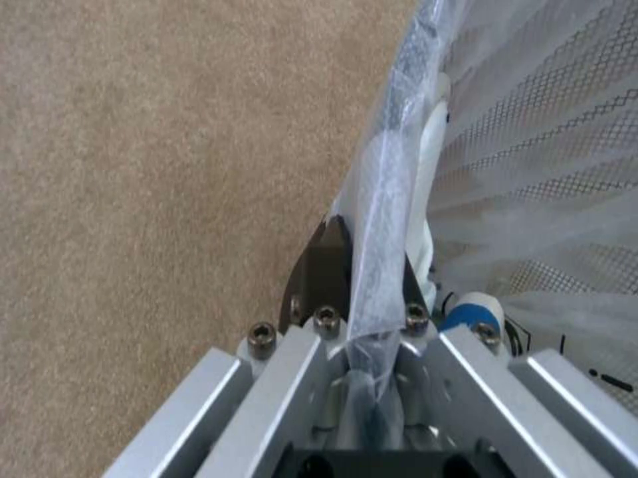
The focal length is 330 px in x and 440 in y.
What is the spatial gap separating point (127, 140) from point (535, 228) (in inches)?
15.92

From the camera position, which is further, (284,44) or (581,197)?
(284,44)

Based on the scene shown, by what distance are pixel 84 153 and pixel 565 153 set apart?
0.44 meters

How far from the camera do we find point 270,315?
350mm

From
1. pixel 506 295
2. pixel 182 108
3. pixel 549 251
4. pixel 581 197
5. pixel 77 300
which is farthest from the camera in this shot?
pixel 182 108

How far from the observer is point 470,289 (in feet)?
0.91

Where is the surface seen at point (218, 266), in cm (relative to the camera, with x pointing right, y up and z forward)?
(-10.7, -2.0, 35.2)

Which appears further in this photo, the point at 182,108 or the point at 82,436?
the point at 182,108

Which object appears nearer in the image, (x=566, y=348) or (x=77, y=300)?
(x=566, y=348)

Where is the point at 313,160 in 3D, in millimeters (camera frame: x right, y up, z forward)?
(-6, 77, 417)

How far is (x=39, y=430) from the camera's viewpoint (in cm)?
27.9

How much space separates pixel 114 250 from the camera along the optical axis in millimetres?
332

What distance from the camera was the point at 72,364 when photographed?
0.975 feet

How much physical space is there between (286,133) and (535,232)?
11.48 inches

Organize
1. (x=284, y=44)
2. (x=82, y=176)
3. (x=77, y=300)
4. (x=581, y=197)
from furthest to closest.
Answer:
(x=284, y=44) > (x=82, y=176) > (x=77, y=300) > (x=581, y=197)

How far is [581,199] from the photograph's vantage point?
19.2 centimetres

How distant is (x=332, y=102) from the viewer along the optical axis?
45.1 cm

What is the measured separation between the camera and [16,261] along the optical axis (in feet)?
1.02

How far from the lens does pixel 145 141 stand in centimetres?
37.3

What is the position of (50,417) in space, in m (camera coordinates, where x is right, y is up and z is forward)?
(-0.236, -0.116, 0.283)

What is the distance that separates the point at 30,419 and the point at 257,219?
246 mm

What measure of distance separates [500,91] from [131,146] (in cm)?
36.7

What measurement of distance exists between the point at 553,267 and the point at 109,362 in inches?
14.72
